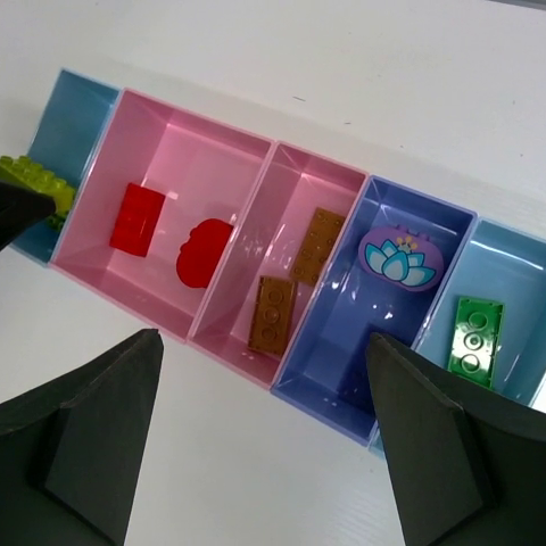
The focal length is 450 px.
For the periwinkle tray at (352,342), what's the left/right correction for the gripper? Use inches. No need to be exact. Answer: 3 to the right
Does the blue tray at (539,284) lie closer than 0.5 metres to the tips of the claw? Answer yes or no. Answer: Yes
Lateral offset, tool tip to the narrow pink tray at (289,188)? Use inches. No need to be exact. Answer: 1 to the right
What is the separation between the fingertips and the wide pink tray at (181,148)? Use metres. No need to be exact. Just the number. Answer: 0.33
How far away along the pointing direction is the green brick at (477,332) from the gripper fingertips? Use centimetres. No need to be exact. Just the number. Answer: 10
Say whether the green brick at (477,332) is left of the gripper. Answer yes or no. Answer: No
